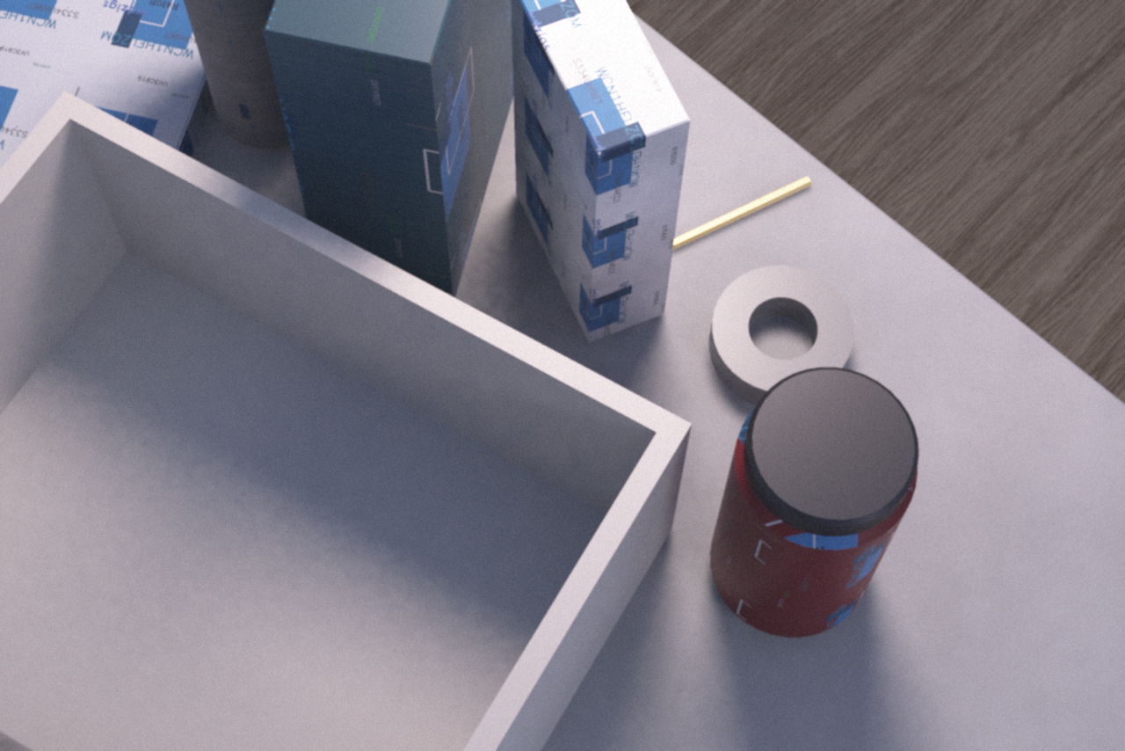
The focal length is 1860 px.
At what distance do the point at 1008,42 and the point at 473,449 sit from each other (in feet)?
4.523

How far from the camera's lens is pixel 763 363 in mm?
844

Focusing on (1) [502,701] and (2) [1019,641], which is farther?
(2) [1019,641]

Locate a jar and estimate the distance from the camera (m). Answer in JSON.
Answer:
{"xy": [812, 500], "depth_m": 0.686}

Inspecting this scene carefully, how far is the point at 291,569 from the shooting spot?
81.8 cm

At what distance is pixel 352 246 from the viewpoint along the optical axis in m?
0.752

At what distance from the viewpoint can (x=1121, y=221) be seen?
195.7 cm

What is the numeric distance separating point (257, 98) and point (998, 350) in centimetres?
36.5

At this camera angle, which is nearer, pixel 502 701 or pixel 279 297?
pixel 502 701

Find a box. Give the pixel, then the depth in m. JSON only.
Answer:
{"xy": [598, 156], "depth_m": 0.716}

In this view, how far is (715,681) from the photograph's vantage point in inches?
31.56

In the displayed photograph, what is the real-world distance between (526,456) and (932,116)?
4.250ft

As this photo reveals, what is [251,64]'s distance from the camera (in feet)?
2.756

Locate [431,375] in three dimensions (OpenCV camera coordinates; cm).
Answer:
(-5.6, 0.0, 80.0)

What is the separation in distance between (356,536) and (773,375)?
20.1 centimetres

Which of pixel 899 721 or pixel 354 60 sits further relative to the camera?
pixel 899 721

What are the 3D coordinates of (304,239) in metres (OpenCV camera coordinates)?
(-0.105, -0.055, 0.753)

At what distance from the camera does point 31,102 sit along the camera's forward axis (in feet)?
2.936

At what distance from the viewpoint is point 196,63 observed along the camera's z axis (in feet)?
2.969
